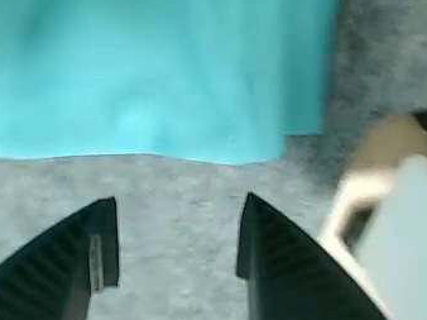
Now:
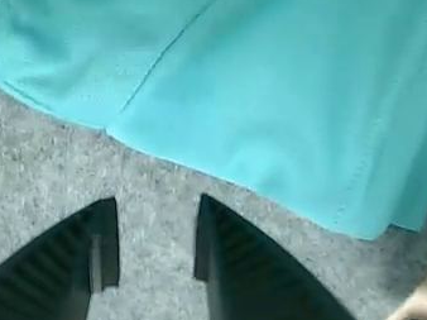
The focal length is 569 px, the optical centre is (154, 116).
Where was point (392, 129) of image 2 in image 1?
[253, 46]
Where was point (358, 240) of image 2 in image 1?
[269, 162]
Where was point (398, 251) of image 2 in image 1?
[311, 156]
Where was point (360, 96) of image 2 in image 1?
[211, 26]
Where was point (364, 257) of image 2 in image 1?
[283, 174]
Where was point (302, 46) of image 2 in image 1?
[136, 0]
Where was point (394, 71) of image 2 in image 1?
out of view
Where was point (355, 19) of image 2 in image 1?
out of view
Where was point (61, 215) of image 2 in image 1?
out of view
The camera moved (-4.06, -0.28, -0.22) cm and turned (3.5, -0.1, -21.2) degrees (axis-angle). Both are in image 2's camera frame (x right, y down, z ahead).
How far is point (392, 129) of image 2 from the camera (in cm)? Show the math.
In image 1: (253, 46)
Lens distortion: small
Corrected for the turn = (253, 46) rotated by (-3.5, 0.1, 21.2) degrees = (266, 121)
Shift in x = 266 - 392 = -126 px
Pixels from centre = 266 - 154 = 112 px
Depth = (focal length * move right - pixels from centre * move ahead) / shift = (569 * (-4.06) - 112 * (-0.22)) / (-126) = (-2310.14 - (-24.64)) / (-126) = -2285.5 / (-126) = 18.1 cm
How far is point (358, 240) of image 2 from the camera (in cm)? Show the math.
In image 1: (269, 162)
Lens distortion: small
Corrected for the turn = (269, 162) rotated by (-3.5, 0.1, 21.2) degrees = (240, 236)
Shift in x = 240 - 358 = -118 px
Pixels from centre = 240 - 154 = 86 px
Depth = (focal length * move right - pixels from centre * move ahead) / shift = (569 * (-4.06) - 86 * (-0.22)) / (-118) = (-2310.14 - (-18.92)) / (-118) = -2291.22 / (-118) = 19.4 cm
